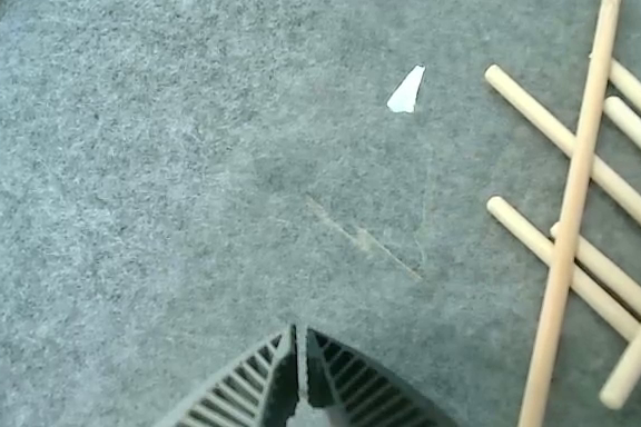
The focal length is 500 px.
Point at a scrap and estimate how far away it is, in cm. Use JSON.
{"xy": [406, 88], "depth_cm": 15.0}
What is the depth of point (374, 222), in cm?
14.6
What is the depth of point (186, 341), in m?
0.15
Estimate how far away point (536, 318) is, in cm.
13.9
